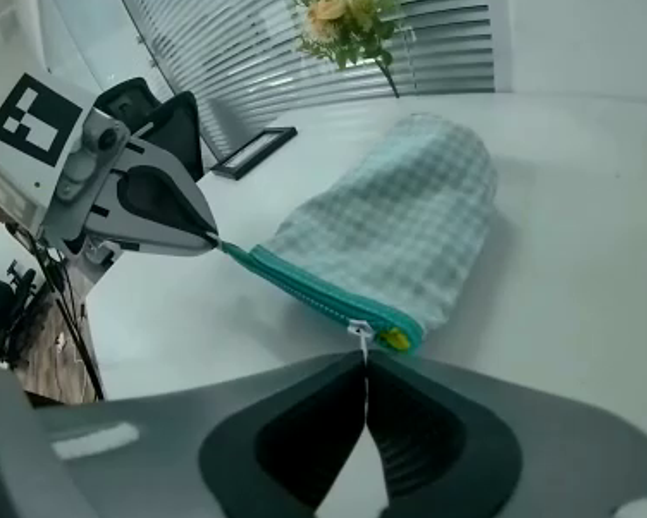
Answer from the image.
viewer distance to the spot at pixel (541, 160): 7.8in
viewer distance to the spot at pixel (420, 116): 7.8in
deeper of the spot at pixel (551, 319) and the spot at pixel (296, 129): The spot at pixel (296, 129)
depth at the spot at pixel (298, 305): 8.5in
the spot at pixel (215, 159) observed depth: 43.7in
